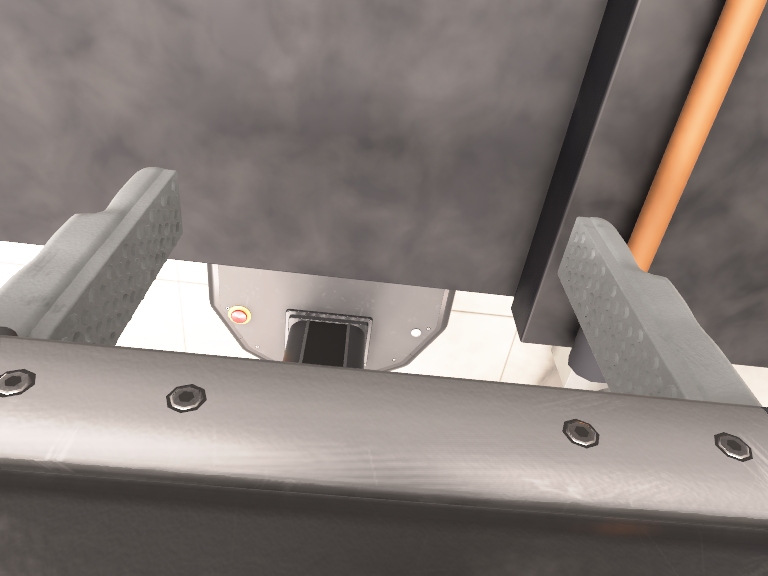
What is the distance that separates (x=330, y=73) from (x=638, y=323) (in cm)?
25.9

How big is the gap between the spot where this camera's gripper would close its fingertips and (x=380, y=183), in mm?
209

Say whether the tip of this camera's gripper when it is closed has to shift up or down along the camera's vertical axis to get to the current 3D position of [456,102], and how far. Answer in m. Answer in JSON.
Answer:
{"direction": "up", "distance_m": 0.092}

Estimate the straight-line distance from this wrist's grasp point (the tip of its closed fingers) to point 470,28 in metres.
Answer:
0.20

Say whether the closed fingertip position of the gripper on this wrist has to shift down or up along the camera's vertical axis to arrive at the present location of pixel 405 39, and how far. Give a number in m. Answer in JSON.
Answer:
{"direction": "up", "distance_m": 0.120}

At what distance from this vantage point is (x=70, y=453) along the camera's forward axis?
0.203 feet

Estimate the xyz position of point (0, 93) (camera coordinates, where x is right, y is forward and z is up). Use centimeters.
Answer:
(-22.7, 33.6, 11.5)

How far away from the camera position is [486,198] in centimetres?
37.1

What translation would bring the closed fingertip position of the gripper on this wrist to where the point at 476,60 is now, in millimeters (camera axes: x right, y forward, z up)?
(54, 159, 111)

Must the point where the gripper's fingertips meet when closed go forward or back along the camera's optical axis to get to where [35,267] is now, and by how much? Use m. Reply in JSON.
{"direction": "back", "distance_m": 0.054}

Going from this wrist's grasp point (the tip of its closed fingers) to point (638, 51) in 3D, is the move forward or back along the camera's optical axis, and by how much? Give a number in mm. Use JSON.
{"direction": "forward", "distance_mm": 118}

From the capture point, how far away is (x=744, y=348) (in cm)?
39.0

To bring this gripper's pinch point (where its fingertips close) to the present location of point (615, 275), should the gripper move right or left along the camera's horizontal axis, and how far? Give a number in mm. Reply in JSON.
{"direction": "right", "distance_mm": 57}

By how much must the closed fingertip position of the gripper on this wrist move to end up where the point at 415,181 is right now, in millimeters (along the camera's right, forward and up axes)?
(22, 202, 50)

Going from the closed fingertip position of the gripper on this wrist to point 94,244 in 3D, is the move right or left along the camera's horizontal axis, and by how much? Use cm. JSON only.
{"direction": "left", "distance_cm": 5.8}

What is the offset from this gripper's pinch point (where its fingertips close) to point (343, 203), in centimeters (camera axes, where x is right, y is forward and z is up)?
(-2.5, 21.1, 3.7)

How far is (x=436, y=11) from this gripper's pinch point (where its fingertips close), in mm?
198

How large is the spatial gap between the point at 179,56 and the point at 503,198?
21.3 centimetres

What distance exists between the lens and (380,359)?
1.25 metres

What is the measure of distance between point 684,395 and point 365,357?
1.15m
